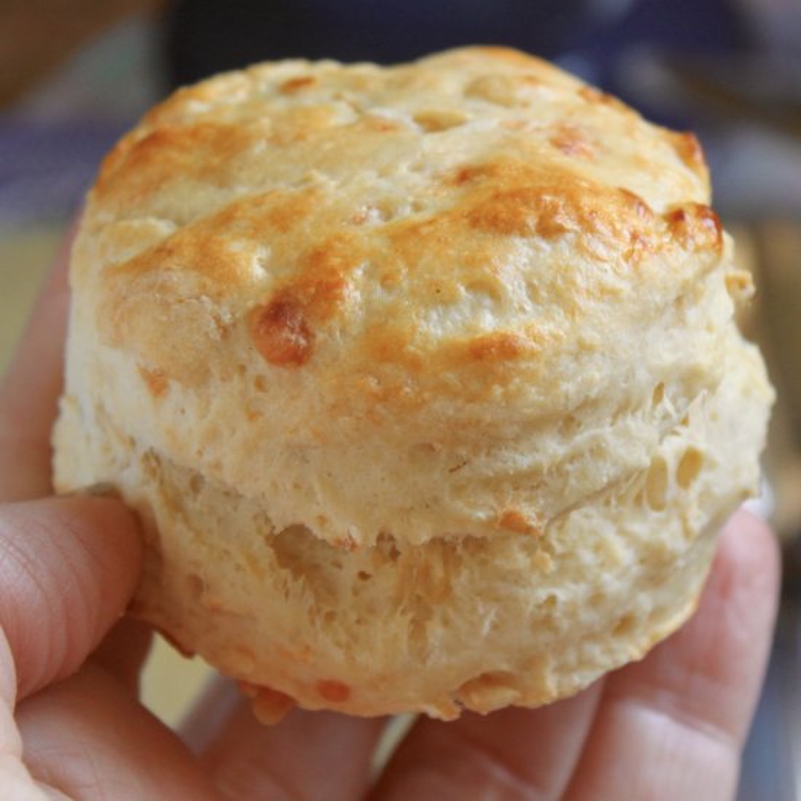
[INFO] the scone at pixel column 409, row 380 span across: 6.5 cm.
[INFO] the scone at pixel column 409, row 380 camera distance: 14.0 cm.
